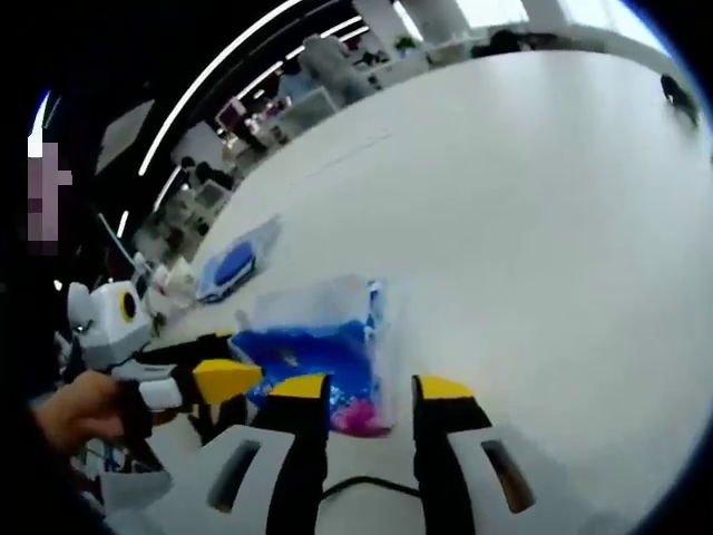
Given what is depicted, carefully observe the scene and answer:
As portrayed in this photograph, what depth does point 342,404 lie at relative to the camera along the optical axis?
0.418 feet

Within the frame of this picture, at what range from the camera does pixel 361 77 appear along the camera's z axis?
1970 millimetres

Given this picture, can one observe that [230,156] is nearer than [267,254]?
No

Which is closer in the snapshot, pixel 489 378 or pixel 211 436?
pixel 489 378

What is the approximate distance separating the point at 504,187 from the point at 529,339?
0.135 metres

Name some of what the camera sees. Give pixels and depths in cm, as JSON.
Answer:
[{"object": "tissue pack", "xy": [318, 346], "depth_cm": 14.7}]

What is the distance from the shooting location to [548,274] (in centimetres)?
11.8

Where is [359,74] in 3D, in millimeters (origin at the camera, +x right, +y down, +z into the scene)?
(-86, -2209, 1951)

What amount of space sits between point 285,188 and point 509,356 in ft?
1.630

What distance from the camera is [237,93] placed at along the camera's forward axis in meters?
3.553

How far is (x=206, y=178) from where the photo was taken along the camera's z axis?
2194mm

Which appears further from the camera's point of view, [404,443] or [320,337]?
[320,337]

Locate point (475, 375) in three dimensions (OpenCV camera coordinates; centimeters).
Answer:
(6.0, 5.7, 11.3)

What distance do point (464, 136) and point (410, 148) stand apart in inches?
3.08

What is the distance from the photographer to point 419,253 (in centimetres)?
18.4

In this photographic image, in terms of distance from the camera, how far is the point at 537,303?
0.374ft

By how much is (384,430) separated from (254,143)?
287.7 cm

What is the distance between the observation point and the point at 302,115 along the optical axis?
57.42 inches
